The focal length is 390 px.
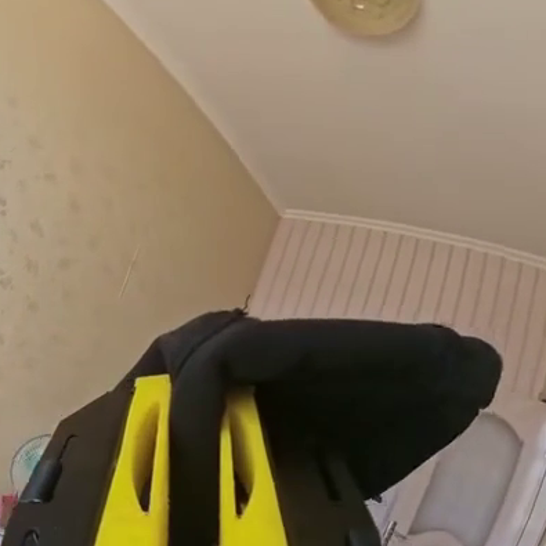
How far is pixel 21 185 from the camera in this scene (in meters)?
1.447

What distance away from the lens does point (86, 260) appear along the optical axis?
1.748 meters

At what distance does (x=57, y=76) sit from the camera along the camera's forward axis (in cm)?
152.8

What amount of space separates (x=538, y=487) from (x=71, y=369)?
2.651 meters

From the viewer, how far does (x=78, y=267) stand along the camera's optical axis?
1.714m

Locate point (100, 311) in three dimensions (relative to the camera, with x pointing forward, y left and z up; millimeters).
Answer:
(1832, 863, -167)

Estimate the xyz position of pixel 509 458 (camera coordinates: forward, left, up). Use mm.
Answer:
(1875, -1413, -940)

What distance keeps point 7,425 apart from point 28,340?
41.1 cm

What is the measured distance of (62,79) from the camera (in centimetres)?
155.5

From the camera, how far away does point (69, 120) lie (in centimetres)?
161.3

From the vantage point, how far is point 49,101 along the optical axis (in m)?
1.514

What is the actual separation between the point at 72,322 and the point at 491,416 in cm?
231.1

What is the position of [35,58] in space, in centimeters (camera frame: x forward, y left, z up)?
(142.6, 96.0, 102.4)

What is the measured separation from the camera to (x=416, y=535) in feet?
5.952

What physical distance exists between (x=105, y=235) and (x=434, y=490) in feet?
7.387

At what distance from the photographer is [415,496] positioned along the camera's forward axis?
6.276 feet
